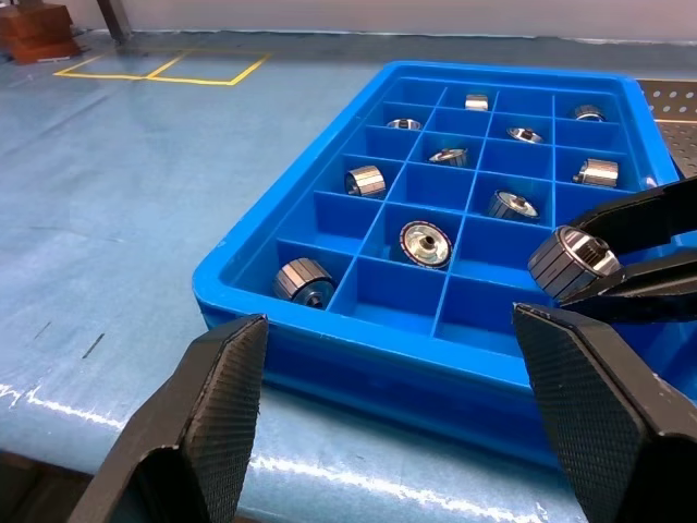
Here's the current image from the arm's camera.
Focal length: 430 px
- Checking: how far is the spot at pixel (145, 371) from my camera right now? Tell me briefly.
- Estimated at 22.7 cm.
- Checking: how far is the spot at pixel (81, 366) from my camera right now? Tell me briefly.
- Estimated at 23.1 cm.
- Checking: how far is the spot at pixel (488, 235) from my camera right now? Tell me briefly.
- Estimated at 25.7 cm.
- Checking: how far is the spot at pixel (358, 33) from my camera right now? Tell me briefly.
- Estimated at 71.1 cm.
- Checking: how far is the spot at pixel (115, 318) from my camera right now? Tell me briefly.
- Estimated at 25.6 cm.
